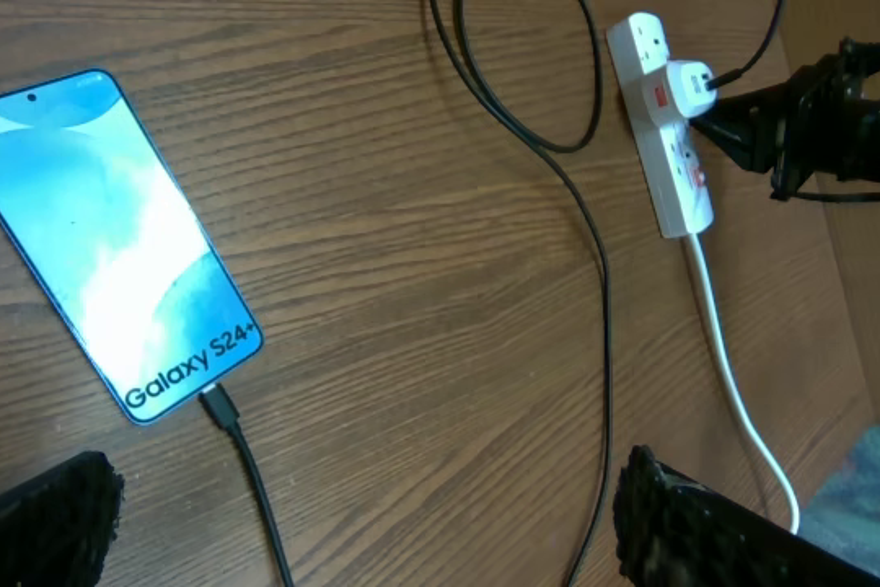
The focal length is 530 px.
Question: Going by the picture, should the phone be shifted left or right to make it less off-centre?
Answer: right

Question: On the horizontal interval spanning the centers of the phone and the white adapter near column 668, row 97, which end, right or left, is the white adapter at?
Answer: right

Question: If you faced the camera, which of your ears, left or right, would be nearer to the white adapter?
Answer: left

